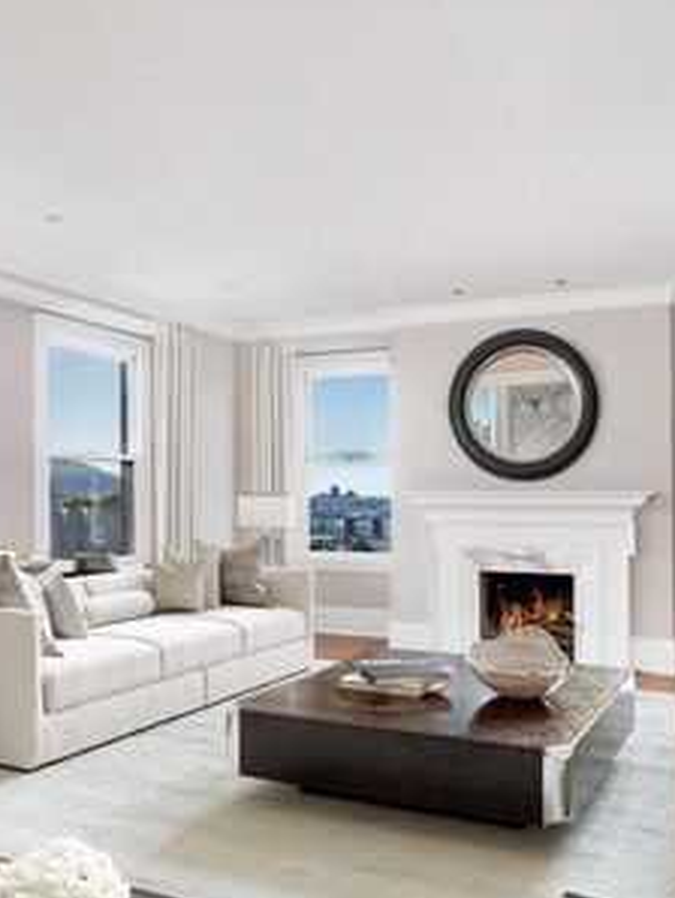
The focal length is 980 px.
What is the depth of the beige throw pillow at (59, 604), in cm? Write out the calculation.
Edge pixels: (53, 570), (74, 639)
Actual size ~ 35.0 cm
Size in pixels = sqrt((74 - 53)**2 + (639 - 570)**2) = 72 px
Distance from the camera = focal length * actual size / size in pixels = 980 * 35.0 / 72 = 476.4 cm
